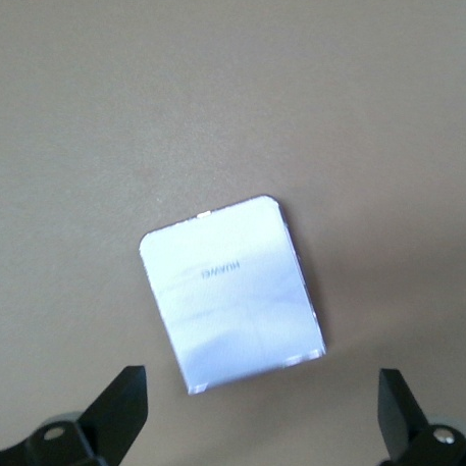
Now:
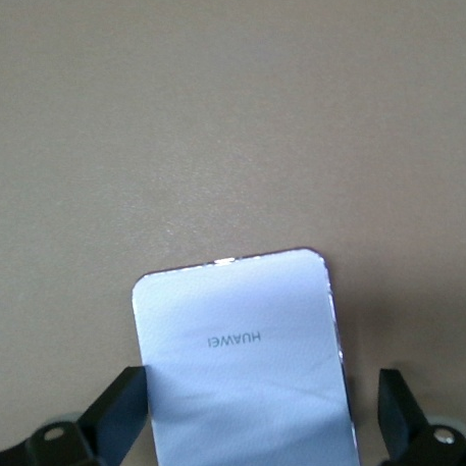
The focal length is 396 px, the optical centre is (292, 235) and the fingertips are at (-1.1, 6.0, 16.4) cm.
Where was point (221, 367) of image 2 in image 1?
[214, 291]
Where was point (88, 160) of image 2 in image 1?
[85, 154]
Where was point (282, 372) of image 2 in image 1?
[260, 289]
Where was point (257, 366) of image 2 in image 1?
[240, 286]
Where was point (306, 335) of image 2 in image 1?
[272, 259]
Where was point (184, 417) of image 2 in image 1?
[193, 332]
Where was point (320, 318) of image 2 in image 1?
[281, 245]
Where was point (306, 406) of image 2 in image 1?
[280, 309]
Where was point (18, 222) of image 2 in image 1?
[40, 211]
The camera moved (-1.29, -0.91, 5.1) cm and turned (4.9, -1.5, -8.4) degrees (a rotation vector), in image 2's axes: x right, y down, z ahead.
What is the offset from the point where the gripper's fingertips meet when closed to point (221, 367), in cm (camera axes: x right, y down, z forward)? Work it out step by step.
In image 1: (214, 291)
Lens distortion: small
With the camera's turn undone = (214, 291) rotated by (-4.9, 1.5, 8.4) degrees = (214, 314)
Disparity in y = 314 - 367 = -53 px
Pixels from centre = 314 - 235 = 79 px
Depth = (focal length · move down - pixels from centre · move ahead) / disparity = (396 · (-0.91) - 79 · 5.1) / (-53) = (-360.36 - 402.9) / (-53) = -763.26 / (-53) = 14.4 cm
Right of the camera = (x - centre x) · depth / focal length = (221 - 292) · 14.4 / 396 = -2.6 cm
Down from the camera = (y - centre y) · depth / focal length = (367 - 235) · 14.4 / 396 = 4.8 cm
Offset = (right, down, depth) - fingertips = (-2.6, 4.8, 14.4) - (-1.1, 6.0, 16.4) = (-1.5, -1.2, -2.0) cm
Between the fingers? maybe
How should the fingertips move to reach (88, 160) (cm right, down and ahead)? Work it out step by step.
In image 1: (85, 154)
Lens distortion: small
With the camera's turn undone = (85, 154) rotated by (-4.9, 1.5, 8.4) degrees = (112, 162)
Disparity in x = 112 - 88 = 24 px
Pixels from centre = 112 - 292 = -180 px
Depth = (focal length · move right - pixels from centre · move ahead) / disparity = (396 · (-1.29) - (-180) · 5.1) / 24 = (-510.84 - (-918)) / 24 = 407.16 / 24 = 17.0 cm
Right of the camera = (x - centre x) · depth / focal length = (88 - 292) · 17.0 / 396 = -8.8 cm
Down from the camera = (y - centre y) · depth / focal length = (160 - 235) · 17.0 / 396 = -3.2 cm
Offset = (right, down, depth) - fingertips = (-8.8, -3.2, 17.0) - (-1.1, 6.0, 16.4) = (-7.7, -9.2, 0.6) cm
Between the fingers? no
